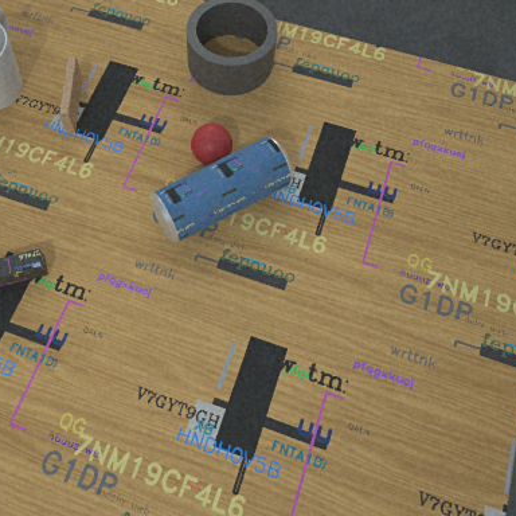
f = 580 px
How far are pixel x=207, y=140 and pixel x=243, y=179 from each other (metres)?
0.061
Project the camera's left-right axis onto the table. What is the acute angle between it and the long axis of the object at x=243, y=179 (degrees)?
32
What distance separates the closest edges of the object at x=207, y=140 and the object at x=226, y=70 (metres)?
0.059
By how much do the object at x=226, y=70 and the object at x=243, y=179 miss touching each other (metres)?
0.083
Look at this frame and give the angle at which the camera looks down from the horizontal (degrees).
67
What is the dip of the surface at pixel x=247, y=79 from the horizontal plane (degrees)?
90
